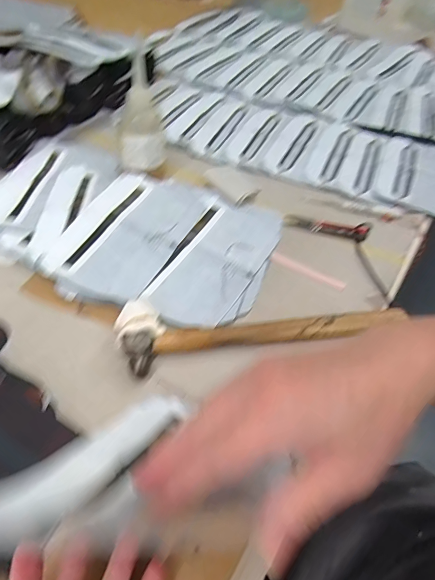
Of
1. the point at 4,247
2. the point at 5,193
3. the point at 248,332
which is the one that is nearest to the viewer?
the point at 248,332

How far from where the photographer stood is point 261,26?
989mm

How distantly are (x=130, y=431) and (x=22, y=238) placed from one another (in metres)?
0.292

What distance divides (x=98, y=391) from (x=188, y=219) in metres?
0.238

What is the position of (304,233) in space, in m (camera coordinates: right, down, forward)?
(0.110, -0.072, 0.509)

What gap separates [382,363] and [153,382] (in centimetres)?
22.2

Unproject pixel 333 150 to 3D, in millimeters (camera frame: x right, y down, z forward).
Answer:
(184, -222, 641)

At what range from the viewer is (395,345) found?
0.218 meters

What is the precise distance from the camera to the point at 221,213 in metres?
0.514

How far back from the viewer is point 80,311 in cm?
42.0

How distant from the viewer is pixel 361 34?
105.7 centimetres

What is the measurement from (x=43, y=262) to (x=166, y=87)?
494 millimetres

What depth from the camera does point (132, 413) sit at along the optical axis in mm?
315

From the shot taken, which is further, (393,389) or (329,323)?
(329,323)

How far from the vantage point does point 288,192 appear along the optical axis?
0.567m

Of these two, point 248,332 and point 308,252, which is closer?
point 248,332

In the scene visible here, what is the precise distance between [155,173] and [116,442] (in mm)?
378

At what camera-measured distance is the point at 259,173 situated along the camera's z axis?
596 millimetres

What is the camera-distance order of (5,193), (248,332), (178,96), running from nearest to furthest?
(248,332), (5,193), (178,96)

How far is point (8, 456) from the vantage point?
0.296 meters

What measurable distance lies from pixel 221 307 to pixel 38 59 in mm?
456

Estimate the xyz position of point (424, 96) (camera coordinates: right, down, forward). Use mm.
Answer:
(389, -363, 759)

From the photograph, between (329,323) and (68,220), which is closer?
(329,323)
